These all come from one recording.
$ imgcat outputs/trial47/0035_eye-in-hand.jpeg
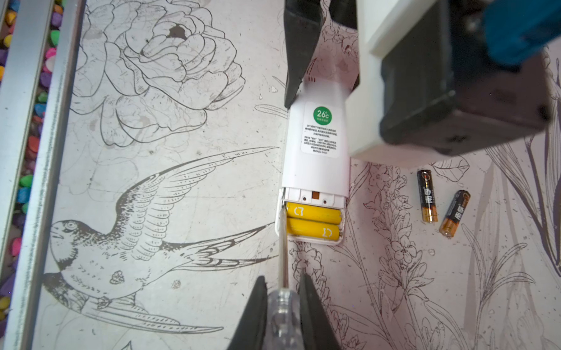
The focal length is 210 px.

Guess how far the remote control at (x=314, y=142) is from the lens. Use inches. ~6.4 inches
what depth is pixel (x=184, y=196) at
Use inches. ~6.2 inches
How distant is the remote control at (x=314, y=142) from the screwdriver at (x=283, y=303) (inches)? ~4.4 inches
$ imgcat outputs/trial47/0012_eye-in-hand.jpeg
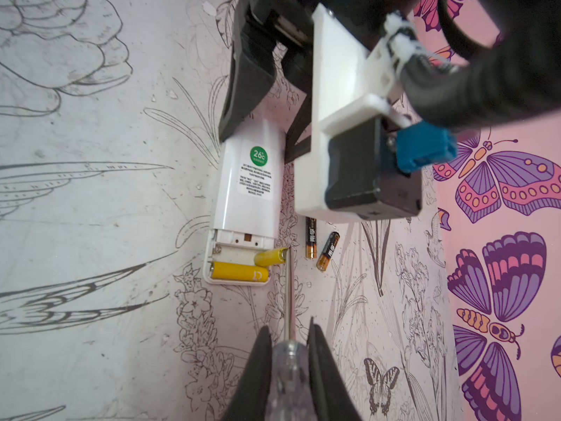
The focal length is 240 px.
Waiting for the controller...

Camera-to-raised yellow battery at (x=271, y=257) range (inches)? ~6.6 inches
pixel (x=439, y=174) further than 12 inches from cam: yep
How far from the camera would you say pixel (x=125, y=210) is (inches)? ~5.8 inches
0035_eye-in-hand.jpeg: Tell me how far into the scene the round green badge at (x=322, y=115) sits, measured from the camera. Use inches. ~6.6 inches
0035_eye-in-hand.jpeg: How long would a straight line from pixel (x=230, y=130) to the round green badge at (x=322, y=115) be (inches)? ~3.0 inches
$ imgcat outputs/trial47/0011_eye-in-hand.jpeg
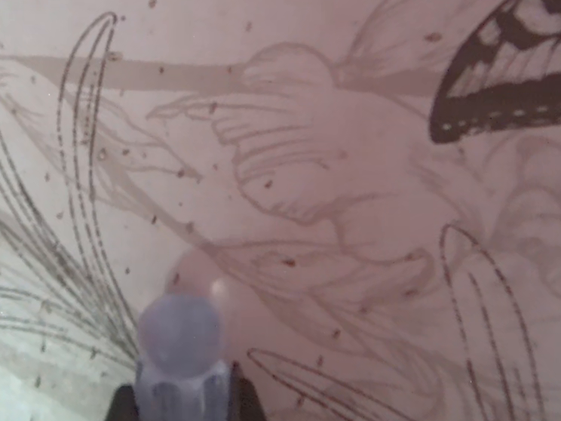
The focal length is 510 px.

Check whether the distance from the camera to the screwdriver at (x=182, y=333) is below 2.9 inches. nope
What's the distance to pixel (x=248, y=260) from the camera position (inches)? ~3.9 inches
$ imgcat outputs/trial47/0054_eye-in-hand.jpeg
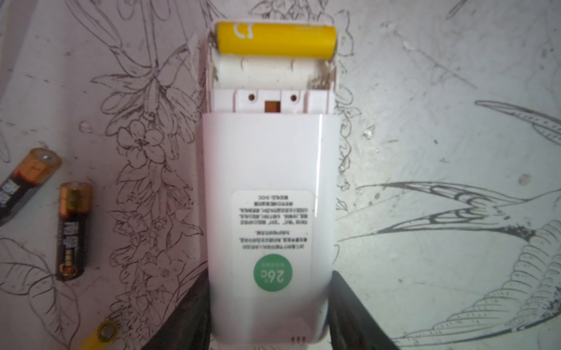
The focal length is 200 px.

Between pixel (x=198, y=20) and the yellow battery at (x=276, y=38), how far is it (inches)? ~1.5 inches
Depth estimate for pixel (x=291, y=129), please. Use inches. ~2.8 inches
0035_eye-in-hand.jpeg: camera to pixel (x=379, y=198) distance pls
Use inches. ~7.3 inches
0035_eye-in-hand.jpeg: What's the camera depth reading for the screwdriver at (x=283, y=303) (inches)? ~3.0 inches
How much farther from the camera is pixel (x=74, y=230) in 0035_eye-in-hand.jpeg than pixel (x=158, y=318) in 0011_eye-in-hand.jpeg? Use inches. 1.8 inches
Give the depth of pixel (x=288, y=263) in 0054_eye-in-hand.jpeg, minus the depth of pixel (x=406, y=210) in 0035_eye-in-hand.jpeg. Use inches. -4.2 inches
